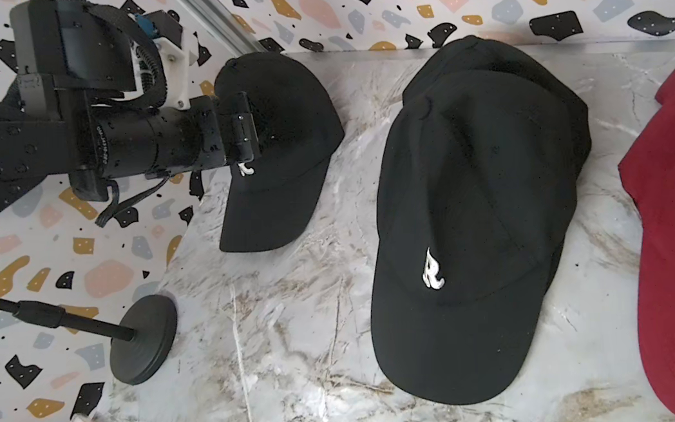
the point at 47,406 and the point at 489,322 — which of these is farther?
the point at 47,406

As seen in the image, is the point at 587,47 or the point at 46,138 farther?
the point at 587,47

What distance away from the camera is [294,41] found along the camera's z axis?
0.759 m

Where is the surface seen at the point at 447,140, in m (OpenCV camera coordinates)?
(0.089, -0.052, 0.338)

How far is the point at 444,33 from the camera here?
560 millimetres

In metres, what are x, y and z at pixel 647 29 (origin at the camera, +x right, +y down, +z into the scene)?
(0.315, -0.173, 0.396)

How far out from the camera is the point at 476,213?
35.2cm

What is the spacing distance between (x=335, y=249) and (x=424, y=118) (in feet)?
0.727

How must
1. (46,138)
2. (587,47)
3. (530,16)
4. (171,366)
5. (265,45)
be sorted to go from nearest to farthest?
(46,138) < (587,47) < (530,16) < (171,366) < (265,45)

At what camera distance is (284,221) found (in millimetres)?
577

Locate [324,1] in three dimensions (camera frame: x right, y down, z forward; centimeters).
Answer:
(-1.0, -26.6, 63.2)

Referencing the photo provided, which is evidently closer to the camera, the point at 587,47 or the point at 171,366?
the point at 587,47

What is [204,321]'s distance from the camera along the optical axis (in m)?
0.612

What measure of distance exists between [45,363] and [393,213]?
1.880 ft

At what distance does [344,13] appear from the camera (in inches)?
24.92

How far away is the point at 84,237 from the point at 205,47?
1.065 ft

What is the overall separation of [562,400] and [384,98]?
16.11 inches

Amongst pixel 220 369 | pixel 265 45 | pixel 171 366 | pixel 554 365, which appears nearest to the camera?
pixel 554 365

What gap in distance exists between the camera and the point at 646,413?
0.267 metres

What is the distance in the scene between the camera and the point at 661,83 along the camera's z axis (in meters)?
0.358

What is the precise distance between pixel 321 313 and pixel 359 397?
105 mm

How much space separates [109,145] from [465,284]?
302 millimetres

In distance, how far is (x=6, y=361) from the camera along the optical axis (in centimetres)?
67.2
